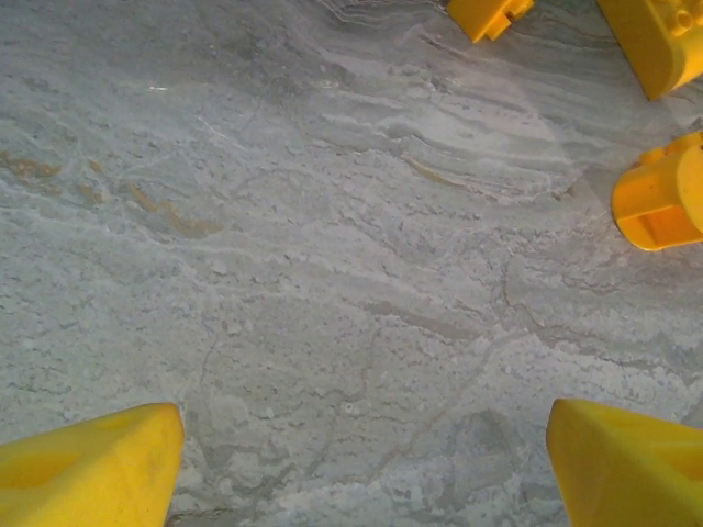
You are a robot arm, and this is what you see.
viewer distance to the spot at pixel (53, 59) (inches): 5.7
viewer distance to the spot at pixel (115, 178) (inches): 5.7
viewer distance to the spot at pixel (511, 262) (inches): 6.9
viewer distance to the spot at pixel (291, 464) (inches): 5.7
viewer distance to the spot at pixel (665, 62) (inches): 7.4
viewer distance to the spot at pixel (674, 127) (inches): 8.0
